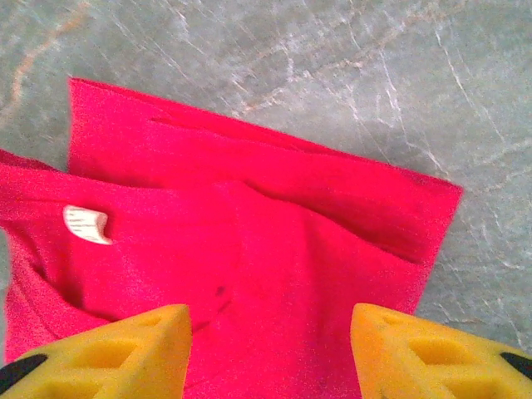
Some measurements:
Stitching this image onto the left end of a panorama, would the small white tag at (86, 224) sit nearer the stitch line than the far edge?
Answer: no
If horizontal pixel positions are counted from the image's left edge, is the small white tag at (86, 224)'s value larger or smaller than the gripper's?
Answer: smaller
